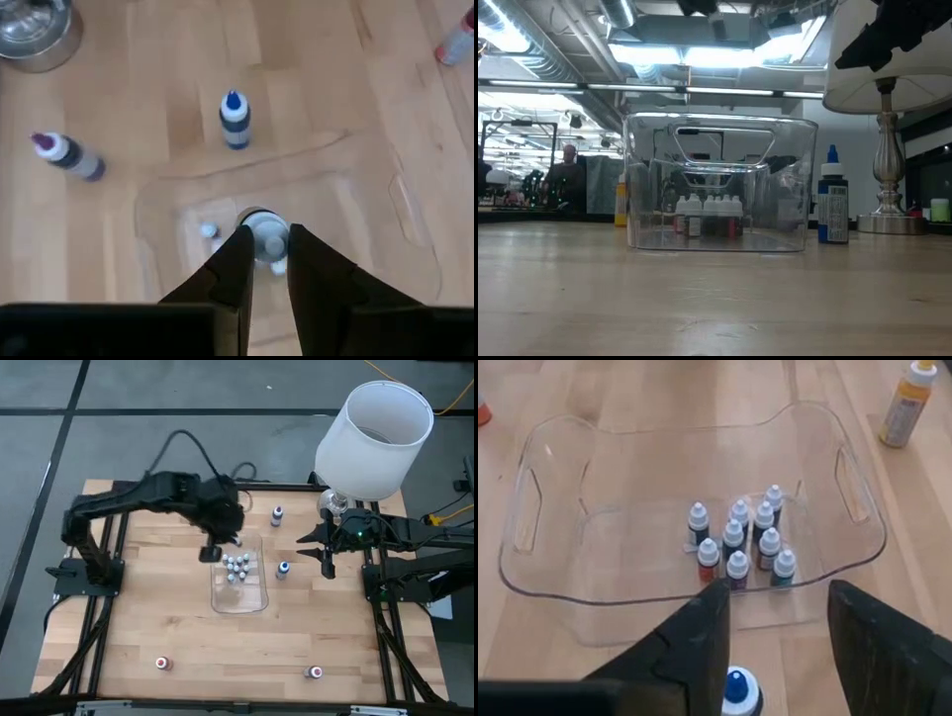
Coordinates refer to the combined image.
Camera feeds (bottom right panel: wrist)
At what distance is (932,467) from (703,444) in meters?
0.269

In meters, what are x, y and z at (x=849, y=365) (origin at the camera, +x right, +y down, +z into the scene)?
(0.198, -0.253, 0.598)

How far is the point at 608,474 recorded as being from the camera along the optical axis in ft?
1.502

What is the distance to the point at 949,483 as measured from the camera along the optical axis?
0.452m

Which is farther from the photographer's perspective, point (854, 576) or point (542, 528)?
point (542, 528)

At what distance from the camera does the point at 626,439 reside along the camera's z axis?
0.494 meters

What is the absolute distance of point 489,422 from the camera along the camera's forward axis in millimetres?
512

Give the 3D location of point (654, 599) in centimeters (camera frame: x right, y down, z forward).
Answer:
(-5.2, 5.3, 35.9)

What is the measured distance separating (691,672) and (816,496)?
1.297 ft

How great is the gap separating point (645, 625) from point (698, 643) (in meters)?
0.290

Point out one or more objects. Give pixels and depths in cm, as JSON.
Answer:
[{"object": "tray", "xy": [548, 477], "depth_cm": 38.5}]

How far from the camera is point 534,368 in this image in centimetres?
58.3

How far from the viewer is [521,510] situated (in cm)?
30.9

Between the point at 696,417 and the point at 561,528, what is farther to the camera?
the point at 696,417

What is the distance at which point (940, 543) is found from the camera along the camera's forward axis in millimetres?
402

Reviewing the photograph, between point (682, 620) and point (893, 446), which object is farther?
point (893, 446)

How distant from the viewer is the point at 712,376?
57.3 cm

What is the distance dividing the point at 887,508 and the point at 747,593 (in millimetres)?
187
